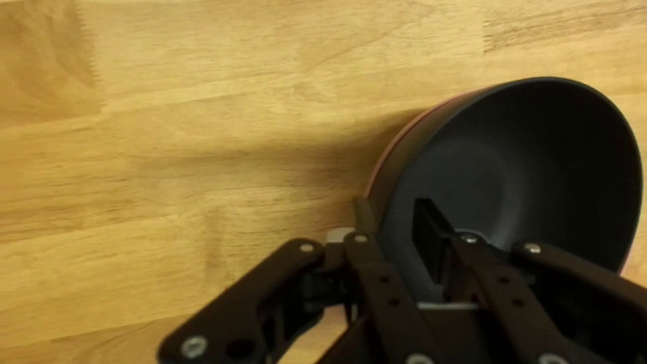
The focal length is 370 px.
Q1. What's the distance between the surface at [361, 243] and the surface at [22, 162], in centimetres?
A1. 25.6 centimetres

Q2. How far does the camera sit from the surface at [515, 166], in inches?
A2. 10.6 inches

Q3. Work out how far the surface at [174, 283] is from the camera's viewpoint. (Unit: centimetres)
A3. 27.7 centimetres

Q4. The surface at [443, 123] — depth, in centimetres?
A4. 17.0 centimetres

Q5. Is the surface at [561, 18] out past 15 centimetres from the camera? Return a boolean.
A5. true

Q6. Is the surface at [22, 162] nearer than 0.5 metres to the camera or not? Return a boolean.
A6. true

